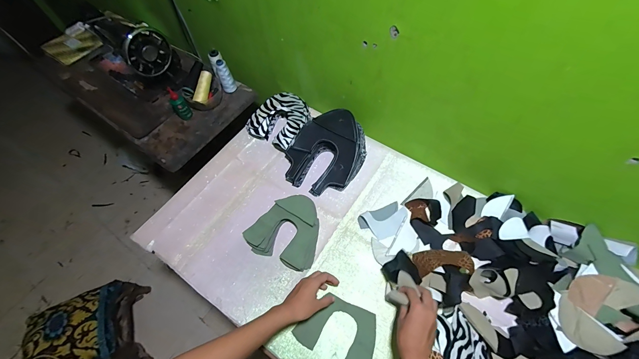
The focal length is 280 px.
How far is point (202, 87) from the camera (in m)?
0.880
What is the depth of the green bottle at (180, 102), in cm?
86.0
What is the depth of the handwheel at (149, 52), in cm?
82.5
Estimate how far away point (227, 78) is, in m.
0.897
